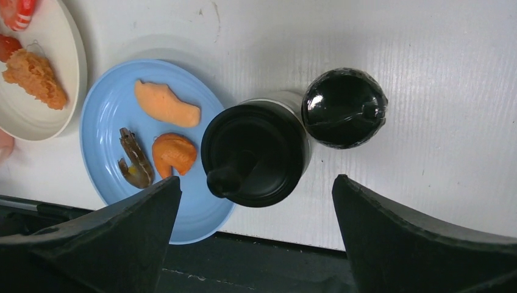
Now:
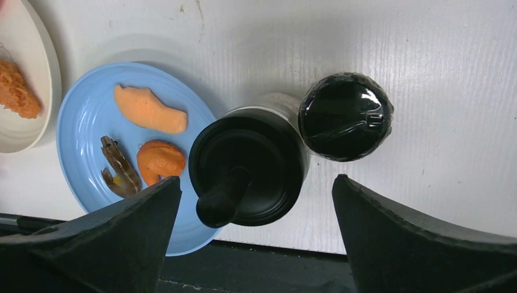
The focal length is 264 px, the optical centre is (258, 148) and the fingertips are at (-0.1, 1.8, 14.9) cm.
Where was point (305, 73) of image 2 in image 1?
[313, 74]
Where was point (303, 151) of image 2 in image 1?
[305, 138]
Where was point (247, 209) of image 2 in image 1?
[251, 190]
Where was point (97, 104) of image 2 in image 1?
[118, 97]
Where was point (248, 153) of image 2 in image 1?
[254, 138]
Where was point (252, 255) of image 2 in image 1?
[255, 248]
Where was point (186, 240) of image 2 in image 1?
[191, 230]
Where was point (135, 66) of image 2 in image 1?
[155, 62]
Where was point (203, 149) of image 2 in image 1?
[215, 134]
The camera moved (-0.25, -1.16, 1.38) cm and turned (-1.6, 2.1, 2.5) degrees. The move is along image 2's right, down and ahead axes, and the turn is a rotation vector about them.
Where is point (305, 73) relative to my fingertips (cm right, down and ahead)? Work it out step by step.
In image 1: (313, 74)
Lens distortion: small
With the camera's turn undone = (313, 74) rotated by (1.6, -2.1, -2.5) degrees = (300, 64)
Parallax in y = 64 - 73 = -9 px, too small to triangulate
Estimated depth ~ 21.9 cm
Right of the camera = (x - centre x) * depth / focal length = (305 - 258) * 21.9 / 264 = 3.9 cm
Down from the camera = (y - centre y) * depth / focal length = (73 - 148) * 21.9 / 264 = -6.2 cm
Offset = (right, down, depth) - fingertips = (3.9, -6.2, 21.9) - (-0.1, 1.8, 14.9) = (4.0, -8.0, 7.0) cm
Would closing now pinch that exact spot? no
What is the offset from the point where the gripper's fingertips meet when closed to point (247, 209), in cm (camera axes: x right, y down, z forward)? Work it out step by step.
In image 1: (251, 190)
Lens distortion: small
With the camera's turn undone = (251, 190) rotated by (1.6, -2.1, -2.5) degrees = (243, 183)
Parallax in y = 183 - 209 = -26 px
Pixels from centre = 183 - 148 = 35 px
Depth = (focal length * move down - pixels from centre * move ahead) / parallax = (264 * (-1.16) - 35 * 1.38) / (-26) = (-306.24 - 48.3) / (-26) = -354.54 / (-26) = 13.6 cm
Right of the camera = (x - centre x) * depth / focal length = (247 - 258) * 13.6 / 264 = -0.6 cm
Down from the camera = (y - centre y) * depth / focal length = (209 - 148) * 13.6 / 264 = 3.1 cm
Offset = (right, down, depth) - fingertips = (-0.6, 3.1, 13.6) - (-0.1, 1.8, 14.9) = (-0.5, 1.3, -1.3) cm
Would closing now pinch that exact spot? yes
